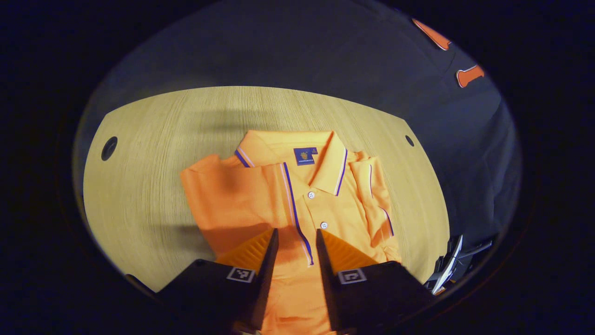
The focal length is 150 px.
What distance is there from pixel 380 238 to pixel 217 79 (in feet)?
1.442

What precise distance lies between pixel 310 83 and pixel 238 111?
18.3cm

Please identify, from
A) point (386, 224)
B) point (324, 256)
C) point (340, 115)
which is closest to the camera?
point (324, 256)

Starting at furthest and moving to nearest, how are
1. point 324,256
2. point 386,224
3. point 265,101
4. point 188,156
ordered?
1. point 265,101
2. point 386,224
3. point 188,156
4. point 324,256

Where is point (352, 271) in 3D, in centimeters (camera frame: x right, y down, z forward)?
(3.3, 6.7, 6.5)

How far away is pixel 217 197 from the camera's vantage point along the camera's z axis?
5.81 inches

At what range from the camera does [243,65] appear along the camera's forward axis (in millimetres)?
197

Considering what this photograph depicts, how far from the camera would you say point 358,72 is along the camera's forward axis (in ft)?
0.816

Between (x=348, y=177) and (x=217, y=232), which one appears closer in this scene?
(x=217, y=232)

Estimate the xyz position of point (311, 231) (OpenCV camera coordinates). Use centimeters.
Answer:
(1.8, 8.7, 17.2)

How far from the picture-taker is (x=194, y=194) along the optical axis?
0.457 ft

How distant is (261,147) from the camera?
0.190 metres

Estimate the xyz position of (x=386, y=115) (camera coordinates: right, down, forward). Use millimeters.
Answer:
(325, -228, 436)

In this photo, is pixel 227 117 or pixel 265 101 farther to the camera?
pixel 265 101

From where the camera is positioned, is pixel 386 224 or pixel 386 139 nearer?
pixel 386 224

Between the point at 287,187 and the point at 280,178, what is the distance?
0.015m

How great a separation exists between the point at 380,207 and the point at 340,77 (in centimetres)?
32.0

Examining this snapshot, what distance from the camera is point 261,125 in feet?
0.742

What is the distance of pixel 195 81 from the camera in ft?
0.633

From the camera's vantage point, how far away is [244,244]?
0.359 feet

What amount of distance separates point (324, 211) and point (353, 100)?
1.205 ft

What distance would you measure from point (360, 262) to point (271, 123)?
0.797 ft

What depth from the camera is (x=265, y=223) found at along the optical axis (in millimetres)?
154
